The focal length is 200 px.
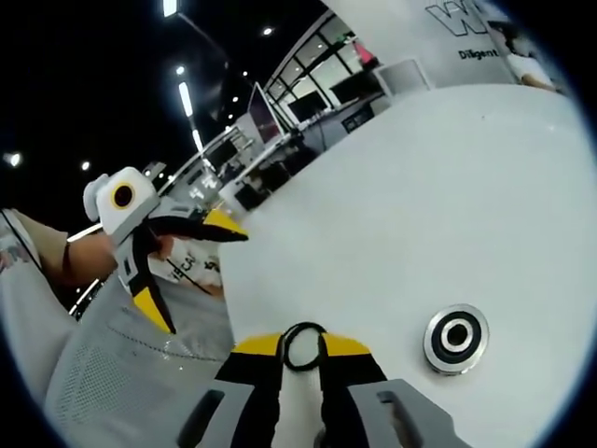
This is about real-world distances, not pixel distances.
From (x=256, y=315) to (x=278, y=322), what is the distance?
0.041 m

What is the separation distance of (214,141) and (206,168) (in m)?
0.832

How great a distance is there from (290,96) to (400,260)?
4.932 metres

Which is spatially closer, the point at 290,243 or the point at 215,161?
the point at 290,243

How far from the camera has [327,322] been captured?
0.160 meters

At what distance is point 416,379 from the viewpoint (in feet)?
0.271

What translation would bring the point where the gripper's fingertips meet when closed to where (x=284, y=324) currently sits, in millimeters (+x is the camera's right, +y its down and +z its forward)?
(-21, 26, 61)

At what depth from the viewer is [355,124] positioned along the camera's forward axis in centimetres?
181.1

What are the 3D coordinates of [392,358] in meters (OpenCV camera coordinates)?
(0.061, 0.081, 0.104)

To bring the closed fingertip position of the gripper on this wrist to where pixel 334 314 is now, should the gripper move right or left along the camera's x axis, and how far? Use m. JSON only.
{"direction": "right", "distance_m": 0.025}

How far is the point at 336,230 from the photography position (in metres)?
0.254

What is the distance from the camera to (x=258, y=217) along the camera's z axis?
49.9 cm

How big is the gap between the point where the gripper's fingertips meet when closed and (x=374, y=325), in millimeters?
52

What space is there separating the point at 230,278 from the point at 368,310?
266 mm

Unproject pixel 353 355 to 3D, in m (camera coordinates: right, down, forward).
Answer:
(0.023, 0.053, 0.075)

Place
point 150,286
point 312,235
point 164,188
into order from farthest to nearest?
point 164,188, point 312,235, point 150,286

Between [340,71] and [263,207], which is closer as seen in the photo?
[263,207]

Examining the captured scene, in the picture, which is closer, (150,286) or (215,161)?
(150,286)

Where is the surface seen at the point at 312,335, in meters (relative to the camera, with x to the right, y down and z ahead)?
(0.010, 0.086, 0.159)

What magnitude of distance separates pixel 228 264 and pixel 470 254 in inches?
16.06

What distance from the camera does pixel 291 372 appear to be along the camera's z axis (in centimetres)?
13.8

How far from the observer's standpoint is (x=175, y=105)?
7.680 feet

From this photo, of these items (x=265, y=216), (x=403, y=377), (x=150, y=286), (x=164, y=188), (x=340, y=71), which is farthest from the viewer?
(x=164, y=188)

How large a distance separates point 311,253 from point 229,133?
5.217m

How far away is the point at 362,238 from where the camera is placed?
0.213 metres

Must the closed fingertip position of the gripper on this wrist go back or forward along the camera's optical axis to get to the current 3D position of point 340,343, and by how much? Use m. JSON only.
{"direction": "back", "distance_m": 0.038}

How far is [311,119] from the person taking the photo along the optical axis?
2299mm
